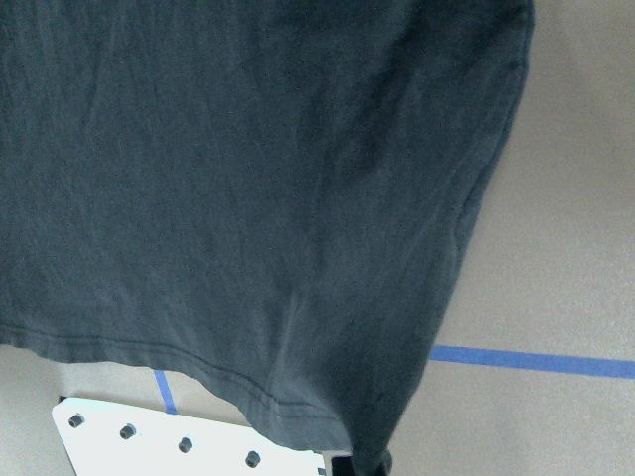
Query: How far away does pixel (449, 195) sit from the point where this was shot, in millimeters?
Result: 222
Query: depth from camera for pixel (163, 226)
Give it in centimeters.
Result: 29.9
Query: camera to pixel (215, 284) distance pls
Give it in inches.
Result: 11.8
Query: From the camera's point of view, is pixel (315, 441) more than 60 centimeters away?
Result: no
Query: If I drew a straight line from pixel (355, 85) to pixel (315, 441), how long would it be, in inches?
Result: 8.8
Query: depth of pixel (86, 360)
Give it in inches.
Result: 14.9
